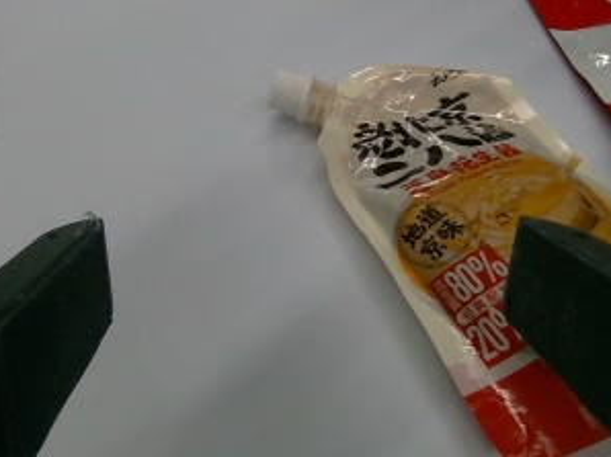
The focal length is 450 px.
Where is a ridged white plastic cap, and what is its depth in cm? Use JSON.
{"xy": [290, 91], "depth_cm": 18.9}
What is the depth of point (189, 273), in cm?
16.8
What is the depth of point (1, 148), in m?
0.222
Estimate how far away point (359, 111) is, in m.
0.190
